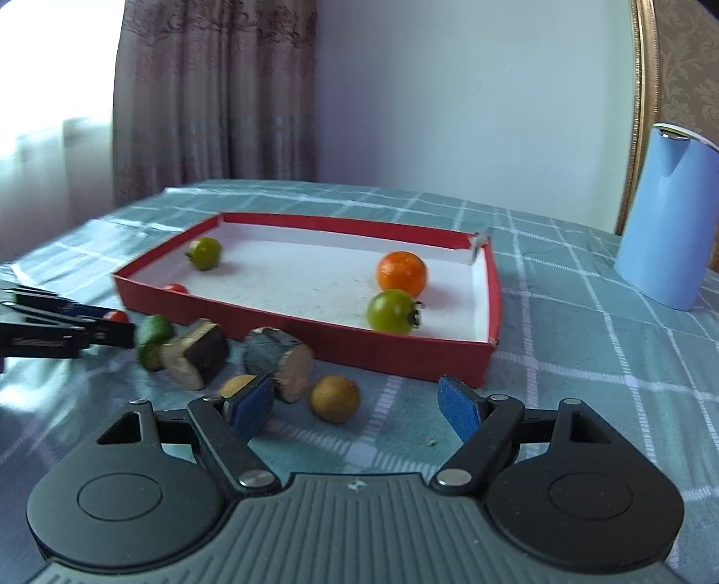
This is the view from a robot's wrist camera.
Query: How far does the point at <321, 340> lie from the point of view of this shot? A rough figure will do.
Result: 202 millimetres
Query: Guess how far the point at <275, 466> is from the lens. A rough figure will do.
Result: 145 millimetres
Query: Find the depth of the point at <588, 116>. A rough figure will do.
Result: 717 millimetres
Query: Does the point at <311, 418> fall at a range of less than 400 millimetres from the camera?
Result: Yep
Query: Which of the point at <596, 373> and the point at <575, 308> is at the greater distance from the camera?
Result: The point at <575, 308>
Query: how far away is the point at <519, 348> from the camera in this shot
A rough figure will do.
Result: 227 millimetres
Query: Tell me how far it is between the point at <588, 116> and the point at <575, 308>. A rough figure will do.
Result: 858 millimetres
